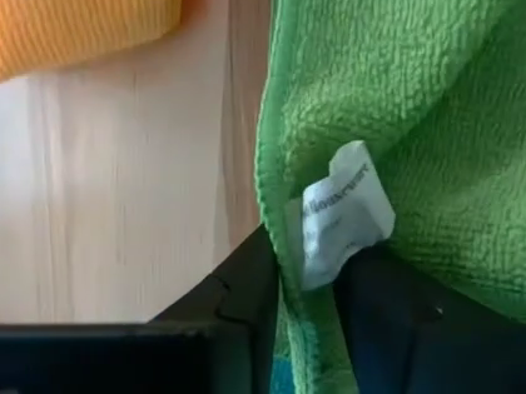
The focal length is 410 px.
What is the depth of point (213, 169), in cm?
13.1
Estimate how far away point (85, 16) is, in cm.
11.4
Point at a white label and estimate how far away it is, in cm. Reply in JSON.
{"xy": [345, 212], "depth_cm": 8.3}
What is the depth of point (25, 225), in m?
0.17
